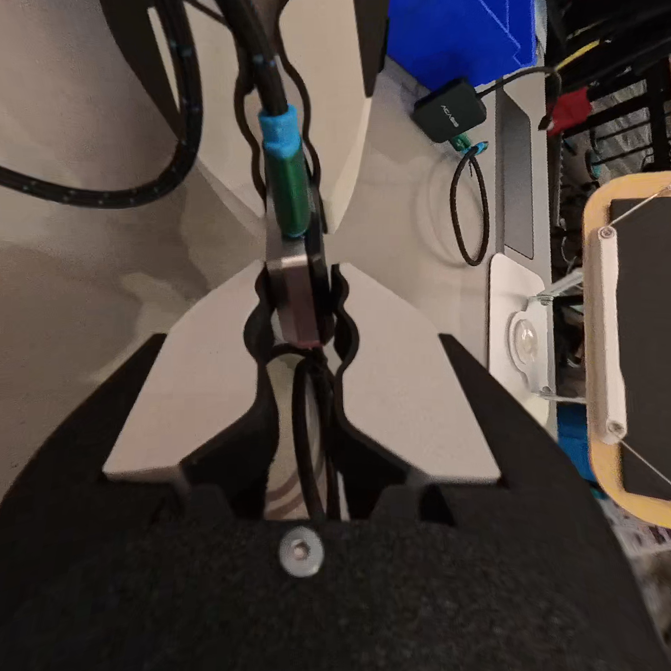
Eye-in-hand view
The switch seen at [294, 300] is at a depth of 114 millimetres.
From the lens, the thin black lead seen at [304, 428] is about 283 millimetres away.
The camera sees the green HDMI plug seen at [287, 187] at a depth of 96 millimetres.
